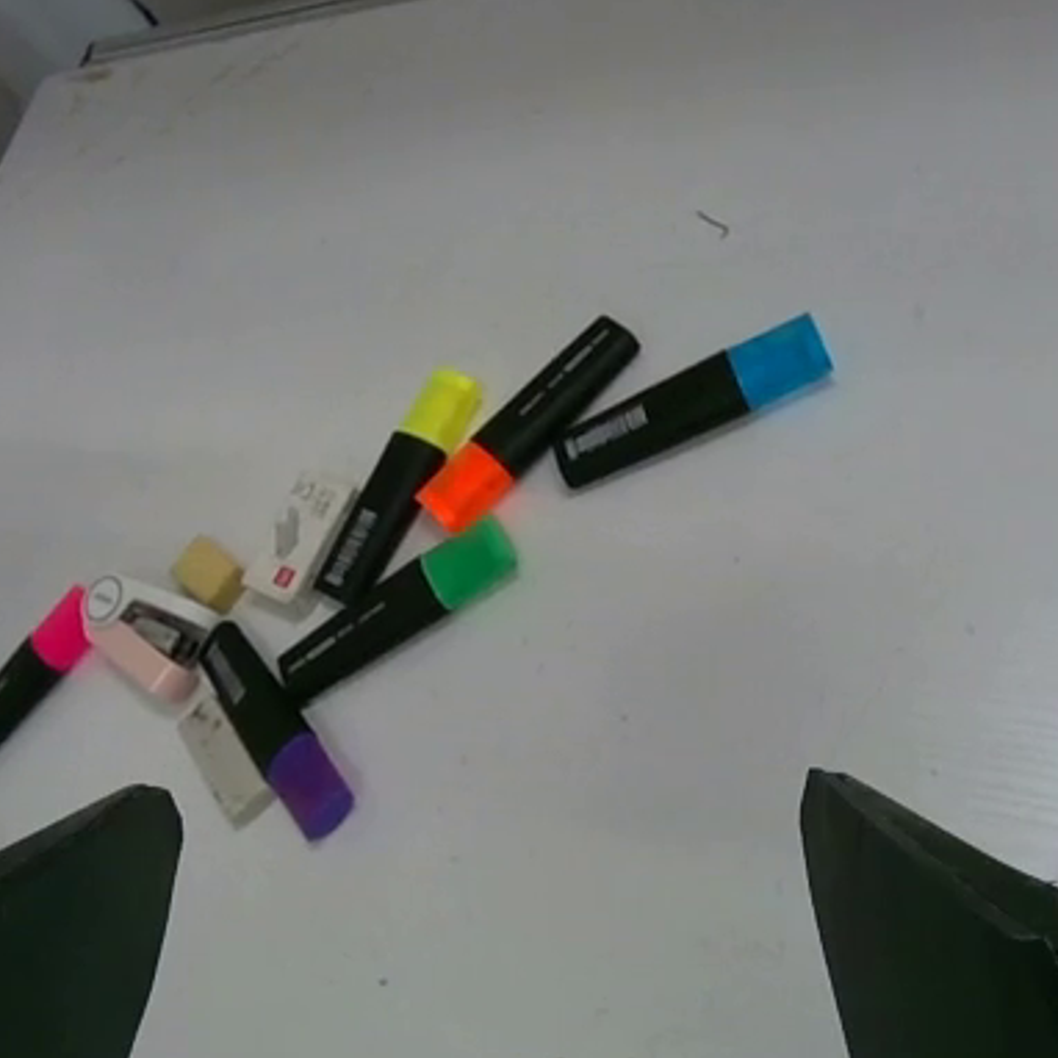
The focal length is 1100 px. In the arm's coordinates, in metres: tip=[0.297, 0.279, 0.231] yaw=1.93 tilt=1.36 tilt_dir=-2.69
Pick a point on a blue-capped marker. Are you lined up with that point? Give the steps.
Blue-capped marker: pixel (776, 364)
Going straight down, the gripper lands at: (806, 1019)
Offset right in the picture ≈ 0.022 m, after correcting for the viewing angle (in raw pixels, the point is left of the landing spot)
Offset up in the picture ≈ 0.216 m
Picture right, in the arm's axes = (cos(yaw), sin(yaw)) = (cos(1.93), sin(1.93)) = (-0.352, 0.936)
Picture up, in the arm's axes = (-sin(yaw), cos(yaw)) = (-0.936, -0.352)
Move = offset right × picture right + offset up × picture up = 0.022 × (-0.352, 0.936) + 0.216 × (-0.936, -0.352) = (-0.210, -0.055) m
New position = tip + move = (0.297, 0.279) + (-0.210, -0.055) = (0.087, 0.224) m
Length of the move = √((-0.210)² + (-0.055)²) = 0.217 m
Lined up (within 0.02 m)? 0.217 ≥ 0.02, so no
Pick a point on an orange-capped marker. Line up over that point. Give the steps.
Orange-capped marker: pixel (474, 480)
Going straight down, the gripper lands at: (806, 1019)
Offset right in the picture ≈ -0.096 m
Offset up in the picture ≈ 0.203 m
Picture right, in the arm's axes = (cos(yaw), sin(yaw)) = (cos(1.93), sin(1.93)) = (-0.352, 0.936)
Picture up, in the arm's axes = (-sin(yaw), cos(yaw)) = (-0.936, -0.352)
Move = offset right × picture right + offset up × picture up = -0.096 × (-0.352, 0.936) + 0.203 × (-0.936, -0.352) = (-0.156, -0.161) m
New position = tip + move = (0.297, 0.279) + (-0.156, -0.161) = (0.141, 0.118) m
Length of the move = √((-0.156)² + (-0.161)²) = 0.224 m
Lined up to begin with (within 0.02 m)? 0.224 ≥ 0.02, so no
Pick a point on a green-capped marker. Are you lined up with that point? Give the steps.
Green-capped marker: pixel (455, 571)
Going straight down, the gripper lands at: (806, 1019)
Offset right in the picture ≈ -0.105 m
Offset up in the picture ≈ 0.164 m
Picture right, in the arm's axes = (cos(yaw), sin(yaw)) = (cos(1.93), sin(1.93)) = (-0.352, 0.936)
Picture up, in the arm's axes = (-sin(yaw), cos(yaw)) = (-0.936, -0.352)
Move = offset right × picture right + offset up × picture up = -0.105 × (-0.352, 0.936) + 0.164 × (-0.936, -0.352) = (-0.117, -0.156) m
New position = tip + move = (0.297, 0.279) + (-0.117, -0.156) = (0.180, 0.123) m
Length of the move = √((-0.117)² + (-0.156)²) = 0.195 m
Lined up (within 0.02 m)? 0.195 ≥ 0.02, so no
